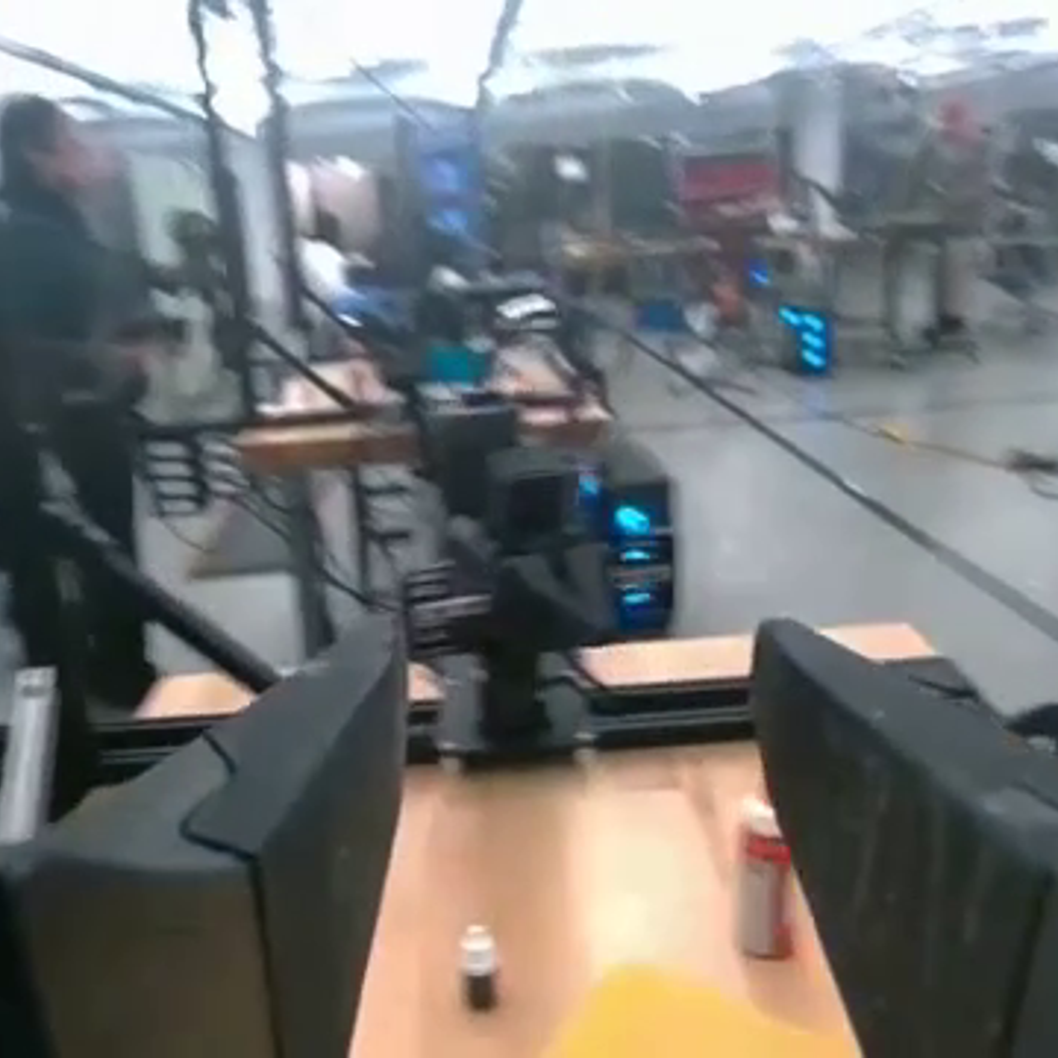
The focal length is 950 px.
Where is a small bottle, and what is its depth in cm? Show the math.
Position in the image: (762, 915)
Opposite edges: (765, 803), (765, 956)
Size in pixels = 956 − 803 = 153 px
Real size ≈ 9.0 cm
Depth = focal length × real size / size in pixels = 950 × 9.0 / 153 = 55.9 cm
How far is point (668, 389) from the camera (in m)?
5.182
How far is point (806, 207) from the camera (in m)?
4.954
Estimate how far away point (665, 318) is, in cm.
511.0
